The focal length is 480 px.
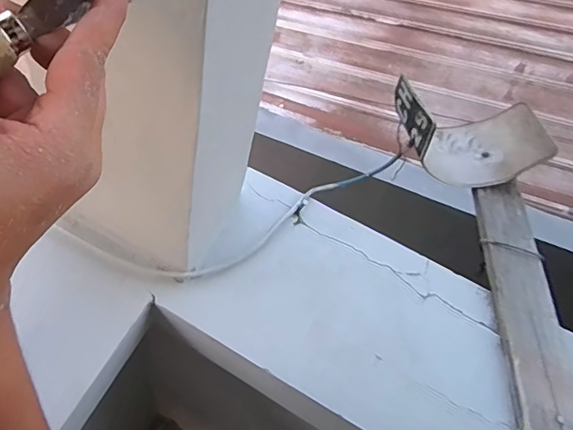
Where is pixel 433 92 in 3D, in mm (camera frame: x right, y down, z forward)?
(671, -584, 2351)

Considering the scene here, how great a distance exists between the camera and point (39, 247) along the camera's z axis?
474 mm

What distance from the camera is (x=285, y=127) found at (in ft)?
6.911

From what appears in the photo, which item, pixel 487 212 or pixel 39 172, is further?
pixel 487 212

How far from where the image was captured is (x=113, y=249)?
1.676 ft

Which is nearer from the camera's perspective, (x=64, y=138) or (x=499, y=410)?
(x=64, y=138)

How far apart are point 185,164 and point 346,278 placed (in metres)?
0.288

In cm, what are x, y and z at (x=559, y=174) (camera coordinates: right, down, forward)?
(108.5, -18.5, 218.8)

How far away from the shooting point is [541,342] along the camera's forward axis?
0.592m

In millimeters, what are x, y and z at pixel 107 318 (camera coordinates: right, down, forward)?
(-193, 110, 500)

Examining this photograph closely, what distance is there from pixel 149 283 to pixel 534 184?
6.531ft

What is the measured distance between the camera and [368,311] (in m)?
0.580

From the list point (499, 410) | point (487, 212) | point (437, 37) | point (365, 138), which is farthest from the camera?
point (437, 37)

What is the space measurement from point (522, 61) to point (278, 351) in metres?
2.582

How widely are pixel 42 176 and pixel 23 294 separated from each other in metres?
0.377

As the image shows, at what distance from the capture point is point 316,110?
224.1 cm

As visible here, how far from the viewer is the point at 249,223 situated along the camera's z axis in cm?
60.0

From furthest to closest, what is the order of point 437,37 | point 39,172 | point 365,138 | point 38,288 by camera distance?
point 437,37 → point 365,138 → point 38,288 → point 39,172

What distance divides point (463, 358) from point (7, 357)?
0.494 metres

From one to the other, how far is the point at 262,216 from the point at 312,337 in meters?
0.153

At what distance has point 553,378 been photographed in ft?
1.889

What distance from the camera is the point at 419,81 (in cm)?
246.2

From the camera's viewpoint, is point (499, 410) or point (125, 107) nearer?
point (125, 107)
